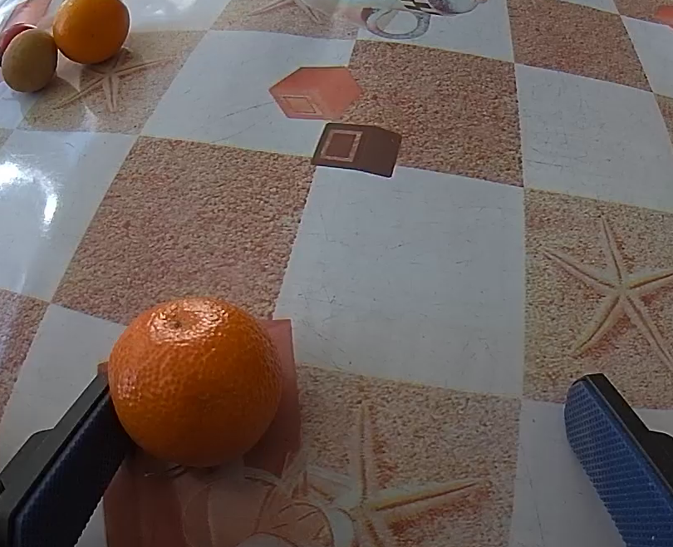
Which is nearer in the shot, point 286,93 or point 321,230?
point 321,230

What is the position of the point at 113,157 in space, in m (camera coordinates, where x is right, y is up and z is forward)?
(-0.075, 0.037, 0.156)

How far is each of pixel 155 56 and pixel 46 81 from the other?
49 mm

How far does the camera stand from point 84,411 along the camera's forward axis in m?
0.091

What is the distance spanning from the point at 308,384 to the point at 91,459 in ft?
0.171

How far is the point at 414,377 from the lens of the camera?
11.8cm

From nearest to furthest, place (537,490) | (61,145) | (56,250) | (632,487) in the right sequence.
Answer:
(632,487)
(537,490)
(56,250)
(61,145)

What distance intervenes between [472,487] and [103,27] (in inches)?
7.83

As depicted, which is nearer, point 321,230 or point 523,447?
point 523,447

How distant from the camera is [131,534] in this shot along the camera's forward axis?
0.099 metres

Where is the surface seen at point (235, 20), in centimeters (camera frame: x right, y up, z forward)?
(-4.4, 10.8, 19.8)

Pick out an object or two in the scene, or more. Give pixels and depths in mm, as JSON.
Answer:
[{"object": "mandarin", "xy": [198, 381], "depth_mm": 90}]

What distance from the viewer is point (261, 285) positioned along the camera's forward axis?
0.132 m

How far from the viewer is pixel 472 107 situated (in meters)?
0.166

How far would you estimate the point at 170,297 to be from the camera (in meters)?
0.131

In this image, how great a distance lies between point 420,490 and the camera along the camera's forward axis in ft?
0.341

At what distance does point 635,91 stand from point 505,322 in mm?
123

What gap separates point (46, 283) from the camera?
0.132m
